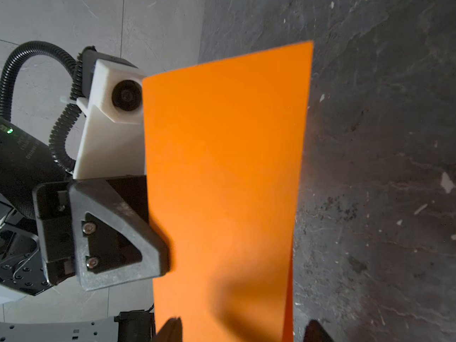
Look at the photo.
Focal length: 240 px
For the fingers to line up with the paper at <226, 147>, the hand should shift 0.4cm to the left.
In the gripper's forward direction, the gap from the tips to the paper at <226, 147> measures 1.3cm.
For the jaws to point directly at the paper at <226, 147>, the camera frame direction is up.
